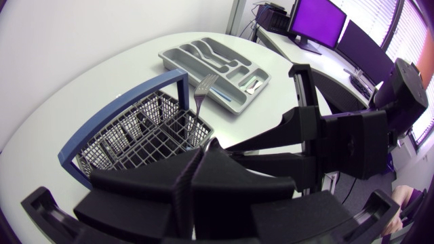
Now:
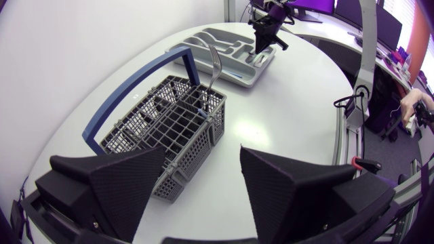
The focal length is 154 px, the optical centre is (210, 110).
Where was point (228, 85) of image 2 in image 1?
[215, 107]
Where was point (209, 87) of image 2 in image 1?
[197, 114]
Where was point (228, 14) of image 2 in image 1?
[232, 25]
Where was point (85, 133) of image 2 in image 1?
[62, 156]
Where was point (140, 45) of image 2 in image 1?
[135, 39]
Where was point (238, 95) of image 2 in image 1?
[223, 121]
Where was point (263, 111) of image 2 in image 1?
hidden
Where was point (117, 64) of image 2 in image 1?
[107, 54]
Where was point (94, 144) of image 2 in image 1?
[71, 168]
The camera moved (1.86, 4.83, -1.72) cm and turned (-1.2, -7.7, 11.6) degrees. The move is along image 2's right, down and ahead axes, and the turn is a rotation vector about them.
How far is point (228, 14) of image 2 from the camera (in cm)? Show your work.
Same point in image 1: (232, 25)
Lens distortion: too large to triangulate
Estimated depth ≈ 85.1 cm
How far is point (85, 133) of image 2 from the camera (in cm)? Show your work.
Same point in image 1: (62, 156)
Lens distortion: too large to triangulate
Estimated depth ≈ 13.6 cm
